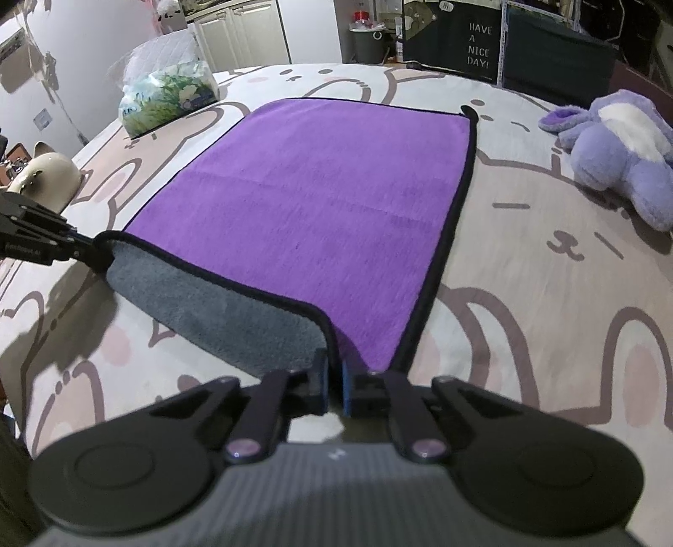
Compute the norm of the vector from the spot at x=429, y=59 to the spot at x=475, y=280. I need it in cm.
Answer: 201.2 centimetres or so.
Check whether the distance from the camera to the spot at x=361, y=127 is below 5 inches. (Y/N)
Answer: N
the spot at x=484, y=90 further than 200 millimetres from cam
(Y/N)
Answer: Y
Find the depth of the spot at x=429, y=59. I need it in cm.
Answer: About 152.6 centimetres from the camera.
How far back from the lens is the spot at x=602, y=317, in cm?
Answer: Roughly 16.0 centimetres.
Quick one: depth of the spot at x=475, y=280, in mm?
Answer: Roughly 193 millimetres from the viewpoint.
